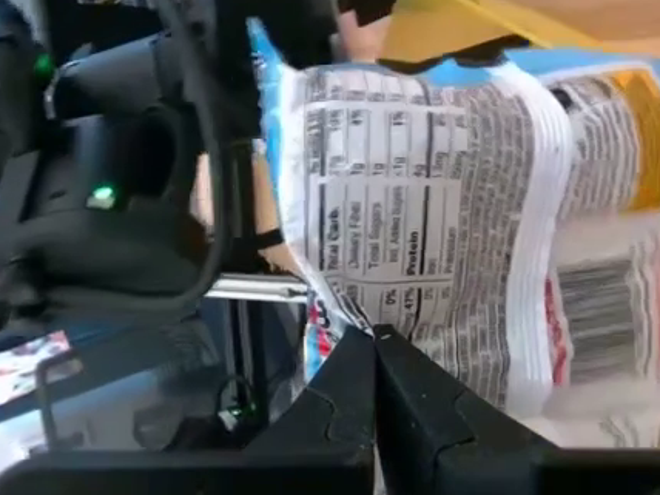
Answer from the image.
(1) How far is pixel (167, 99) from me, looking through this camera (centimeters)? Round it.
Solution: Roughly 21 centimeters from the viewpoint.
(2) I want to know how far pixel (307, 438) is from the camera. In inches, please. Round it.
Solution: 2 inches or so.
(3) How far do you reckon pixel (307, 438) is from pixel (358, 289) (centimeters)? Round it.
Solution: It's about 5 centimeters.
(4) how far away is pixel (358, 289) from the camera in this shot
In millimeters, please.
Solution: That's 110 millimeters.
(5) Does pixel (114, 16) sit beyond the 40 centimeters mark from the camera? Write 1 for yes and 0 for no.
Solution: 1
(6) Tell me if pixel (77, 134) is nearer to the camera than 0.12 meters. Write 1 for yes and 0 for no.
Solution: 0
